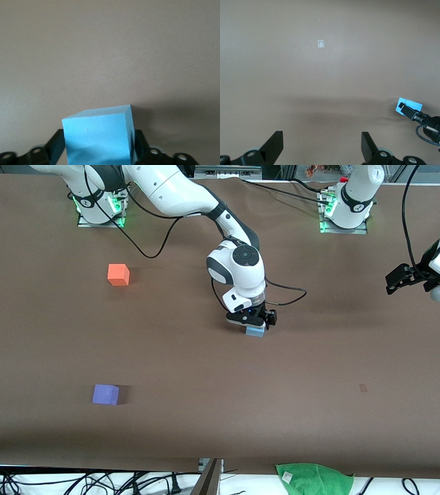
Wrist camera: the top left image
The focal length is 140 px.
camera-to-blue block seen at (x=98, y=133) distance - 12.1cm
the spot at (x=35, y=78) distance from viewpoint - 21.3cm
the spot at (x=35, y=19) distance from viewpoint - 21.8cm
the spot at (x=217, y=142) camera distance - 15.1cm
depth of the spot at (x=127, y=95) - 17.7cm
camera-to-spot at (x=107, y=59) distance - 18.7cm
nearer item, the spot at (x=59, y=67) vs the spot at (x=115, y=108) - the spot at (x=115, y=108)
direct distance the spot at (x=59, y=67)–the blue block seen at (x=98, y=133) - 12.5cm
